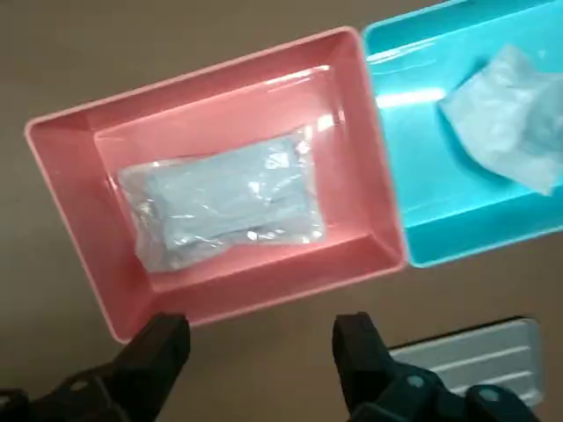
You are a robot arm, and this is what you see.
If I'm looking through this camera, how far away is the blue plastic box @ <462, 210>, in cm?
Looks like 43.9 centimetres.
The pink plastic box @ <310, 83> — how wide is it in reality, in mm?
It measures about 324 millimetres.
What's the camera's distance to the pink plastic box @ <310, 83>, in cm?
About 40.2 centimetres from the camera.
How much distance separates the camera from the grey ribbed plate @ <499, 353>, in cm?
Roughly 47.9 centimetres.
